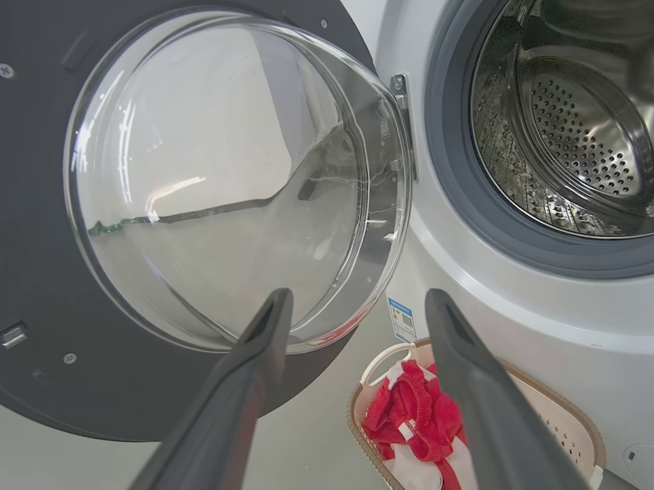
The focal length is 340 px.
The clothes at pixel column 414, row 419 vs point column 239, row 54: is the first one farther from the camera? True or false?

true

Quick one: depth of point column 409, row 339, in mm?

653 millimeters

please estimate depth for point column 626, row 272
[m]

0.294 meters

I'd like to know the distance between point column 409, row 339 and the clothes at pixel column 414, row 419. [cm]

23.5 centimeters

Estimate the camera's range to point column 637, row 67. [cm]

41.1 centimeters

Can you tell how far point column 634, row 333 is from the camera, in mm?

306 millimeters

